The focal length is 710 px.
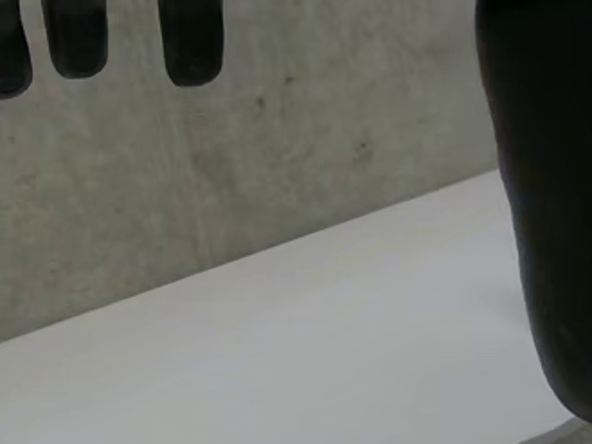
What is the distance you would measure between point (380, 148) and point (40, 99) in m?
0.383

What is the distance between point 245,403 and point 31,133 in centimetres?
36.4

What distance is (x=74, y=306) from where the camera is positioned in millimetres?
678

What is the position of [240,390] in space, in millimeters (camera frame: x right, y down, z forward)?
(-36, 107, 439)

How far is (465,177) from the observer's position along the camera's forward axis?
35.46 inches

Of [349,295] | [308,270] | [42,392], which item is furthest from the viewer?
[308,270]

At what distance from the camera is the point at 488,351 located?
1.410 feet

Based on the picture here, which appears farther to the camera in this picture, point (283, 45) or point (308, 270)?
point (283, 45)

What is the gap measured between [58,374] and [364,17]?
50.8 centimetres

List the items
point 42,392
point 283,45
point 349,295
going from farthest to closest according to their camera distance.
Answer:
1. point 283,45
2. point 349,295
3. point 42,392

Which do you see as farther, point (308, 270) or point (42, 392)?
point (308, 270)

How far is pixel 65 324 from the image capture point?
2.165 feet

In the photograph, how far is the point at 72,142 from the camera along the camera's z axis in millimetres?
662

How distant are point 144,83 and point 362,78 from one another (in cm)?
25.1

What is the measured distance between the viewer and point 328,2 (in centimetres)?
78.0

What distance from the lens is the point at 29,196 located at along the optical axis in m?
0.647

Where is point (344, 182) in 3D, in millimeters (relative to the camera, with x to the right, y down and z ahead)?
(52, -43, 818)

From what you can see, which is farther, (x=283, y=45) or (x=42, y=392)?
(x=283, y=45)

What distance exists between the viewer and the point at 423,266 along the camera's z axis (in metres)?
0.606

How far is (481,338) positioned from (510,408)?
0.302 ft

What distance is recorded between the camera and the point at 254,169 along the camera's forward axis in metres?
0.761

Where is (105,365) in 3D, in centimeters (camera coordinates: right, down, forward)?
(-14.8, 11.2, 52.8)

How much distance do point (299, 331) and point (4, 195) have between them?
0.315 m
